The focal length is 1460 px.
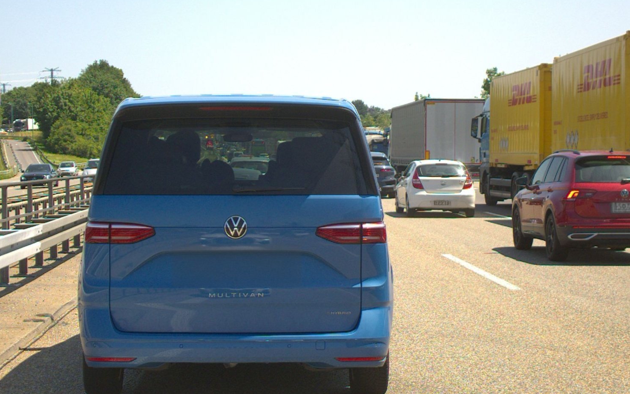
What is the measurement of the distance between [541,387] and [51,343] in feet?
13.8

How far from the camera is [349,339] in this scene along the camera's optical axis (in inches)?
330

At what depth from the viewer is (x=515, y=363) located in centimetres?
1092

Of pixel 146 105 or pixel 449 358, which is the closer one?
pixel 146 105

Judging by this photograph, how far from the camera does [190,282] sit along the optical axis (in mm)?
8405

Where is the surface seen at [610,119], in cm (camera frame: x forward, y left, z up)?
(3193, -643, 168)

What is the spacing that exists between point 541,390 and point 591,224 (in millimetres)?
11487

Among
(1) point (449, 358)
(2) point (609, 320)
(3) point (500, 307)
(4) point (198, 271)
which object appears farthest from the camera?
(3) point (500, 307)

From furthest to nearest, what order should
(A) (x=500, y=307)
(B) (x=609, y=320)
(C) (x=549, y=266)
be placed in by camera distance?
(C) (x=549, y=266)
(A) (x=500, y=307)
(B) (x=609, y=320)

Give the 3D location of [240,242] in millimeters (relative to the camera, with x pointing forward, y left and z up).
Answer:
(8363, 430, -258)

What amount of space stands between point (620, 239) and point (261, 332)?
43.4 ft

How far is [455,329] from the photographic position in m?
13.0

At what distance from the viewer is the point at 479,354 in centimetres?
1127

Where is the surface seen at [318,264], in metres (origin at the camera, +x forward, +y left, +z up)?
(8.46, -0.02, -0.39)

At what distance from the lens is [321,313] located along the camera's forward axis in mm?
8415

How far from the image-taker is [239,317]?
8406mm

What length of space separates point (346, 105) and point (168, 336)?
1.71m

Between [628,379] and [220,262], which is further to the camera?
[628,379]

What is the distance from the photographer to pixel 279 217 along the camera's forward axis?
836cm

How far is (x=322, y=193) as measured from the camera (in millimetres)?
8441

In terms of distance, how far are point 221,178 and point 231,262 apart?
0.50 m

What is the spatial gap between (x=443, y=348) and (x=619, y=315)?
3.29m

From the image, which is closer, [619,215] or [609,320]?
[609,320]
